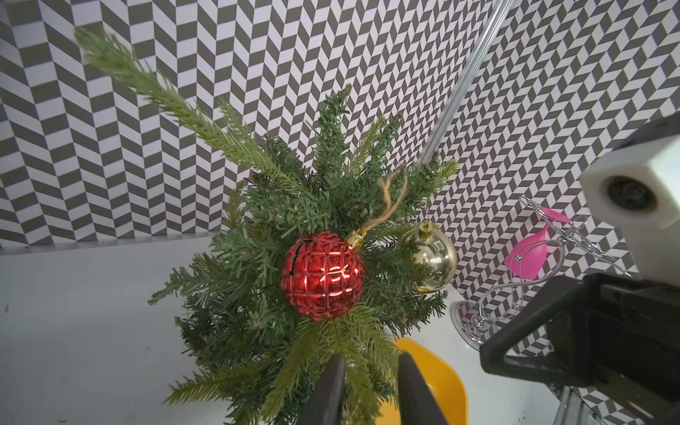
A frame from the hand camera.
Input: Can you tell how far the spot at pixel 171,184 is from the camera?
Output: 45.8 centimeters.
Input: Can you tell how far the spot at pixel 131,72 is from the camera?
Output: 10.5 centimeters.
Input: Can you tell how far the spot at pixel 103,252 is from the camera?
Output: 41.7 centimeters.
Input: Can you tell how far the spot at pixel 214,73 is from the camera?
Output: 39.2 centimeters.
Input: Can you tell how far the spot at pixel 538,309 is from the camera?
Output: 15.4 centimeters.
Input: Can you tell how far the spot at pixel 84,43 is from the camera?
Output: 9.5 centimeters.
